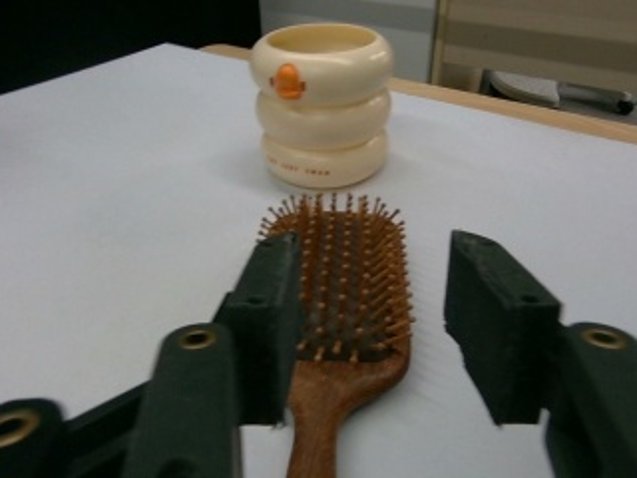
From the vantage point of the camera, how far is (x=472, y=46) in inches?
55.41

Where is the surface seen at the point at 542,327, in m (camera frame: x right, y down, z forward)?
(0.037, 0.015, 0.070)

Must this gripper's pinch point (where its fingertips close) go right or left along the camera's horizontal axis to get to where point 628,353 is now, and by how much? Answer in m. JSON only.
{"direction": "right", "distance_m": 0.032}

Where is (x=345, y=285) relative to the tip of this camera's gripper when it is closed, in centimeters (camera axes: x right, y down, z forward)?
(0.0, 1.7, 10.6)

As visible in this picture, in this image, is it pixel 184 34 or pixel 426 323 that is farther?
pixel 184 34

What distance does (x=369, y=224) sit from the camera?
25.6 cm

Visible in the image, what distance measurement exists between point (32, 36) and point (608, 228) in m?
1.056

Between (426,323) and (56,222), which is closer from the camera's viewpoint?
(426,323)

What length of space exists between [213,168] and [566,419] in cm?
33.7

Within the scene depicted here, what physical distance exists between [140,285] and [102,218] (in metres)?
0.085

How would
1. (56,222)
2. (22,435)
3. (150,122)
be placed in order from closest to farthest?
(22,435)
(56,222)
(150,122)

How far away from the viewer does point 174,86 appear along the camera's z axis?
51.9cm

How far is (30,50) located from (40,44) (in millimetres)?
26

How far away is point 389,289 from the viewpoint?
0.217 m

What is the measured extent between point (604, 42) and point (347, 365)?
4.634ft

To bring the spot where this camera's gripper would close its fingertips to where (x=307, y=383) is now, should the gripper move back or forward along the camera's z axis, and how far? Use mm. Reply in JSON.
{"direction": "forward", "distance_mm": 74}

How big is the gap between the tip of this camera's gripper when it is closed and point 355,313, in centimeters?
9.6

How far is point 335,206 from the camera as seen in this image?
0.984ft

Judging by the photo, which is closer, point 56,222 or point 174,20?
point 56,222

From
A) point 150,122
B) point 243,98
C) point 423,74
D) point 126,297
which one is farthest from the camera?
point 423,74

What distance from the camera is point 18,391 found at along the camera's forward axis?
209 millimetres

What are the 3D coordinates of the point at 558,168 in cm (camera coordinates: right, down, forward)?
(19.6, -5.8, 34.3)

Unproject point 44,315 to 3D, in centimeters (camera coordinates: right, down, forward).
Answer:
(-15.1, 4.2, 24.5)

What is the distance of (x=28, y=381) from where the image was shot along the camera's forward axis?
0.213m

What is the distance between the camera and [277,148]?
1.048ft

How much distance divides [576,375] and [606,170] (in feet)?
1.141

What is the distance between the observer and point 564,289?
240mm
